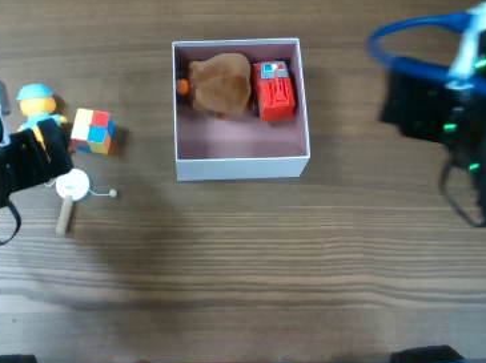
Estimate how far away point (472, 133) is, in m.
0.494
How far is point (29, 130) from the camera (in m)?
0.686
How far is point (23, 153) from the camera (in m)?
0.690
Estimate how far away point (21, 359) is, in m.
0.704
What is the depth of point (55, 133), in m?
0.706
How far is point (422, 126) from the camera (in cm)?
57.0
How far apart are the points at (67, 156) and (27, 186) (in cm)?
5.7
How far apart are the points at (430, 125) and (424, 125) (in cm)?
0.6
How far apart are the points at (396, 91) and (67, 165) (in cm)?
37.1
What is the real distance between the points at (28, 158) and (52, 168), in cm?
3.3
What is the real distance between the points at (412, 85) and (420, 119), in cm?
3.3
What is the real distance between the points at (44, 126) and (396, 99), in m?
0.387
